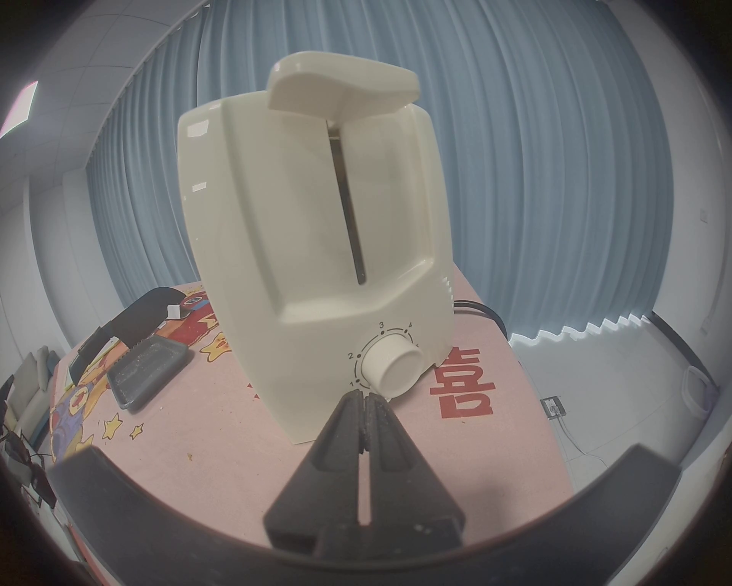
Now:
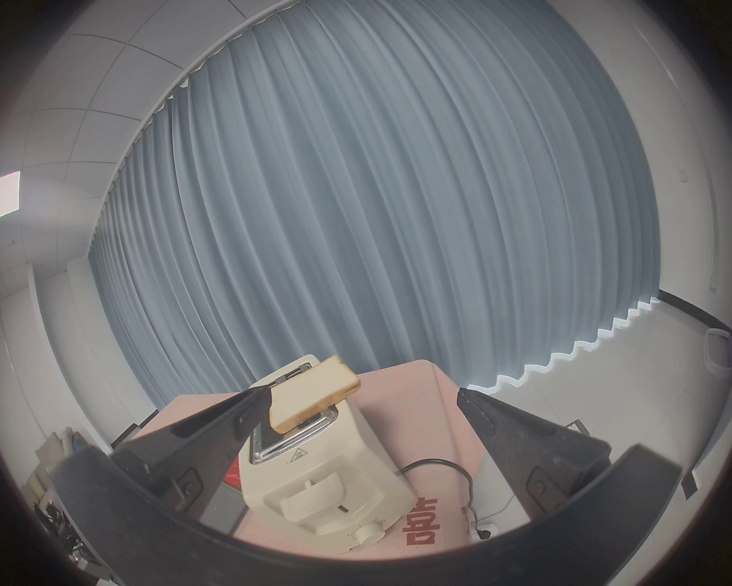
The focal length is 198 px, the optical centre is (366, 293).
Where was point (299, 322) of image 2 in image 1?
hidden
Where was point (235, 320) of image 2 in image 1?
hidden
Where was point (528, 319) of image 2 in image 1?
[528, 282]
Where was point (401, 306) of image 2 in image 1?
hidden
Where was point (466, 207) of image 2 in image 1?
[494, 150]
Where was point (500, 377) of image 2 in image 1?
hidden
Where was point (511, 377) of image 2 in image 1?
hidden
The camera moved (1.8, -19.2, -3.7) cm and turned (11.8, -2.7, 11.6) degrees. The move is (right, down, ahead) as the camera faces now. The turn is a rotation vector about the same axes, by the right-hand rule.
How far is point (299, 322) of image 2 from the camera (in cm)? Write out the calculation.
In image 1: hidden, so can't triangulate
Estimated depth ≈ 103.9 cm
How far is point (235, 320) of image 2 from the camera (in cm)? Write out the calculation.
In image 1: hidden, so can't triangulate
Estimated depth ≈ 107.3 cm
